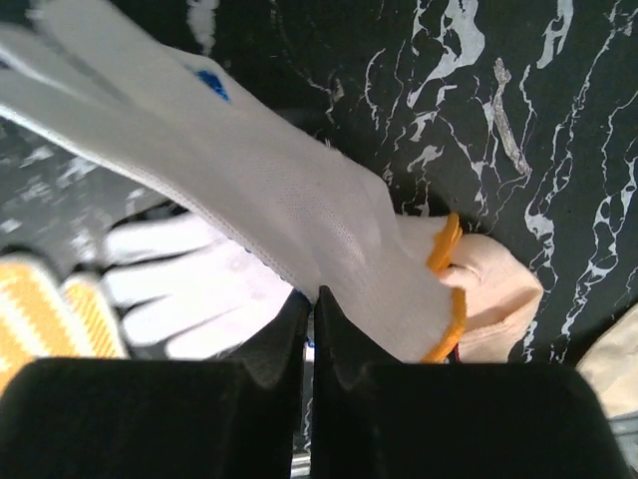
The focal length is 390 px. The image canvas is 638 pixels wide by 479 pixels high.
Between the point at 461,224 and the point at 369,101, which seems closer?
the point at 369,101

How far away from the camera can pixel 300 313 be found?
0.11 m

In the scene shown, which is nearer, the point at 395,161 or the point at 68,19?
the point at 68,19

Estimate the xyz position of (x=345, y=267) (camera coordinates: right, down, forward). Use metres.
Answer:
(0.010, 0.010, 0.158)

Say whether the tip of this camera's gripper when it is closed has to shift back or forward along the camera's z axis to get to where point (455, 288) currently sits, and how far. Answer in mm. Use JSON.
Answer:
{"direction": "forward", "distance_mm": 40}

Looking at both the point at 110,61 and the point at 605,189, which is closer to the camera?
the point at 110,61

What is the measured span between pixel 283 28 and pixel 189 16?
0.04 metres

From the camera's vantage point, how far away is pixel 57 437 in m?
0.03

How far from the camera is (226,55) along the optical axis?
0.607 feet

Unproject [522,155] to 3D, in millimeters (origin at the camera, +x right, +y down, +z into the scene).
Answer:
(124, -54, 236)

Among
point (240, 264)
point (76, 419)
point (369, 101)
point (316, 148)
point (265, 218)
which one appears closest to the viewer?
point (76, 419)

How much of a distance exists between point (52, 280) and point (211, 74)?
15.6 centimetres

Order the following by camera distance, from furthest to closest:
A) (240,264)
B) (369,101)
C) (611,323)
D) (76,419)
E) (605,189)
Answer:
1. (611,323)
2. (605,189)
3. (240,264)
4. (369,101)
5. (76,419)

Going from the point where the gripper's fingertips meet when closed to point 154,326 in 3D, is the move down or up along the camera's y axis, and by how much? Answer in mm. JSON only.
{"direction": "down", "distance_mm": 35}

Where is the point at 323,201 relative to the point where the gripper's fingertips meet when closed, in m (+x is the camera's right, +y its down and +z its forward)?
(0.004, -0.037, 0.011)

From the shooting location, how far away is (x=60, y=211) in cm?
21.1

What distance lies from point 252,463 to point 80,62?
0.591 ft

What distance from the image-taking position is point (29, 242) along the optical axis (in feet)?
0.71

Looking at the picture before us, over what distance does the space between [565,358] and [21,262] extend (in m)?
0.42

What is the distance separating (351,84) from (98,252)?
0.17 metres

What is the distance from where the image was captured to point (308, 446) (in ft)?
0.30

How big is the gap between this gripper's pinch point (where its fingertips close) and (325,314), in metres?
0.04

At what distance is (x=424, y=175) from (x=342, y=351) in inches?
6.84

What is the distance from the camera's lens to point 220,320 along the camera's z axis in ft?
0.86

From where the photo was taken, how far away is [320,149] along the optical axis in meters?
0.18

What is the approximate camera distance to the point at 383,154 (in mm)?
223

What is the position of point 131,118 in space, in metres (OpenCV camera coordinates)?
(-0.074, -0.049, 0.153)
